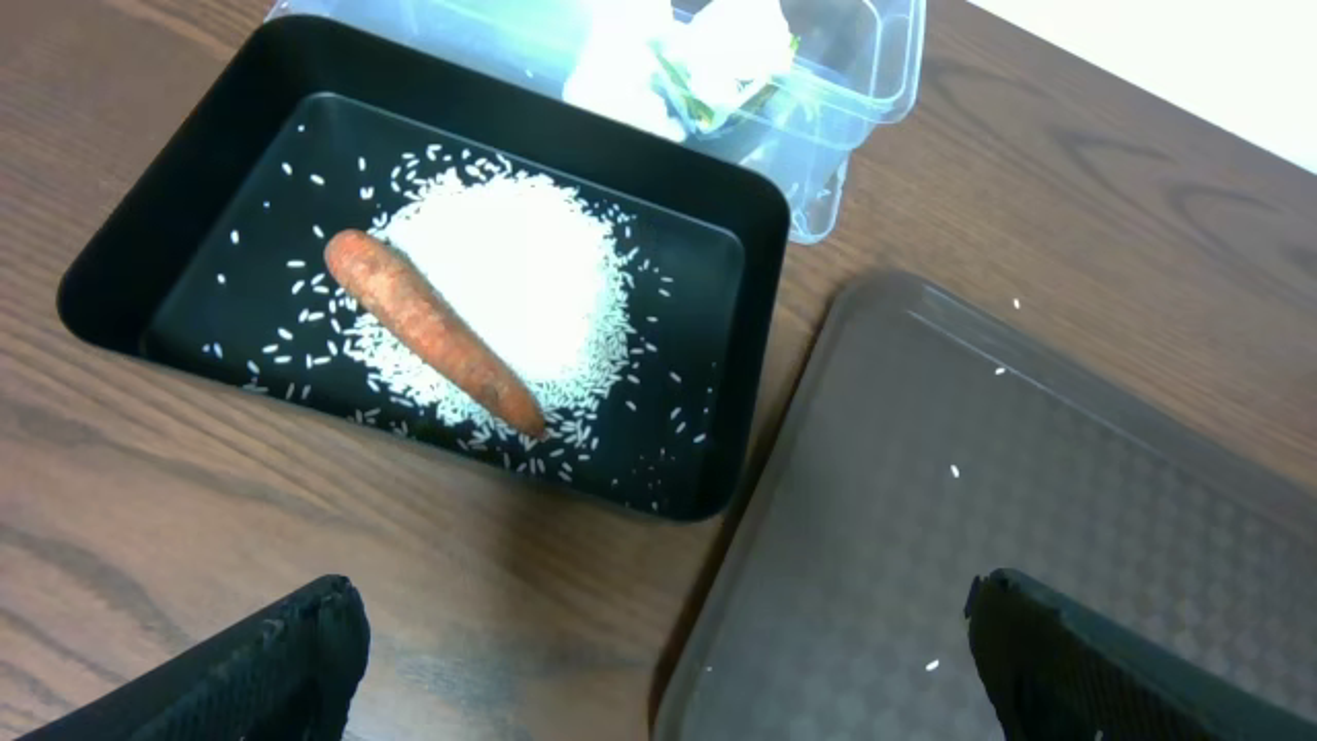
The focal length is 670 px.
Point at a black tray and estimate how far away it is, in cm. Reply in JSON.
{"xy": [326, 95], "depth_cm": 35.5}
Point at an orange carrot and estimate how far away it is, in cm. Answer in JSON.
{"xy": [373, 270], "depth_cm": 29.3}
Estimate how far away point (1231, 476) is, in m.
0.388
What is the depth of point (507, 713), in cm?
26.2
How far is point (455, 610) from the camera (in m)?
0.273
